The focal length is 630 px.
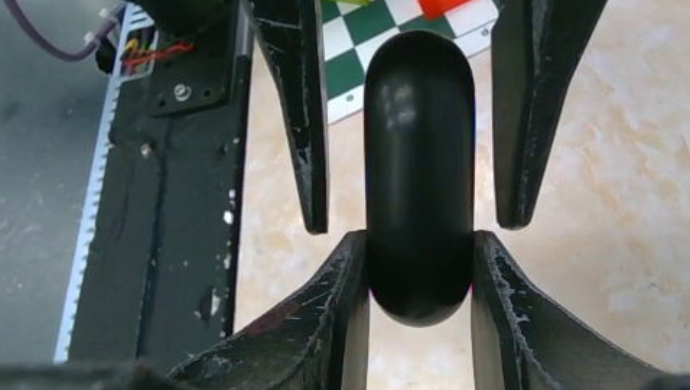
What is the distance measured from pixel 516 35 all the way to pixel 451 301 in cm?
6.1

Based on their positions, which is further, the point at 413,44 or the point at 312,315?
the point at 413,44

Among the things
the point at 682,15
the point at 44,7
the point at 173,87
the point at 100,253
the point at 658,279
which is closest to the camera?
the point at 658,279

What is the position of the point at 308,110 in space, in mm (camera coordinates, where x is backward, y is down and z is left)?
(-133, -18, 7)

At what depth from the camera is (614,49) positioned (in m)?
0.406

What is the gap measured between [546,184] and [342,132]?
154mm

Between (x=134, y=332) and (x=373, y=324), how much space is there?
16.8 centimetres

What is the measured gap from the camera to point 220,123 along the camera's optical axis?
50.7cm

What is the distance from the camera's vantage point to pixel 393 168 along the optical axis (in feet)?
0.424

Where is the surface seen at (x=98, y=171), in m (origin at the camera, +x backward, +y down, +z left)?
(-0.528, -0.020, 0.191)

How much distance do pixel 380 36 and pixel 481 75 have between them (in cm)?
9.2

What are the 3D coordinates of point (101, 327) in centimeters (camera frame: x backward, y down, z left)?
(-46.4, 9.0, 16.4)

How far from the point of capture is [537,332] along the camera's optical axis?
0.086 metres

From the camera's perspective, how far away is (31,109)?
590 mm

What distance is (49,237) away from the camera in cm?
51.6

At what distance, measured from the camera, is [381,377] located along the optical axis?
14.92 inches

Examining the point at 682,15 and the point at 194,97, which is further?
the point at 194,97

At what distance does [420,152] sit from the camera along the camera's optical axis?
0.127 meters

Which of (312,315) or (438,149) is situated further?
(438,149)

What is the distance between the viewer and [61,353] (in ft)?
1.534

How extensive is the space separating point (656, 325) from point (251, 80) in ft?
1.160

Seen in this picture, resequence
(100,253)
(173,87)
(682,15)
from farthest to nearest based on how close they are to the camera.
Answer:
(173,87)
(100,253)
(682,15)

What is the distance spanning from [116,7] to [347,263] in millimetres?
564
